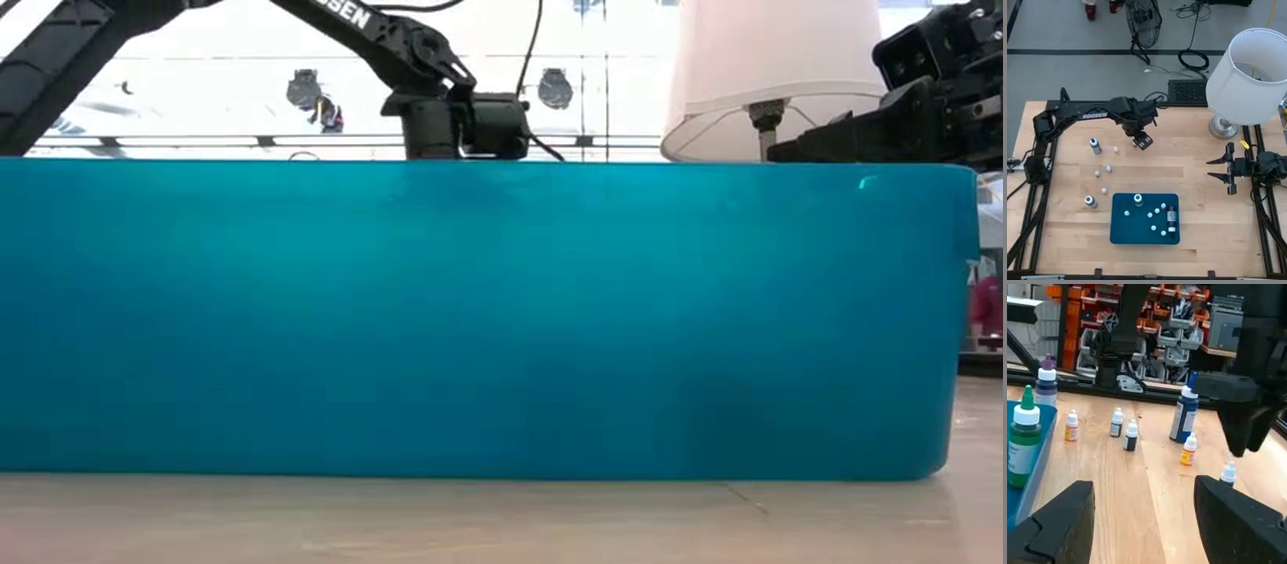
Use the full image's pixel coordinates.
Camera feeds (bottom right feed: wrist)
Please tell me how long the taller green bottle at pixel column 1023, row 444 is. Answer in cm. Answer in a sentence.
The estimate for the length of the taller green bottle at pixel column 1023, row 444 is 11.6 cm.

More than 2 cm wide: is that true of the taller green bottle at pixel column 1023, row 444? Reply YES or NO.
YES

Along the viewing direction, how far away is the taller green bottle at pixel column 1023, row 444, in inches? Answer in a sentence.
The z-distance from the camera to the taller green bottle at pixel column 1023, row 444 is 13.8 in.

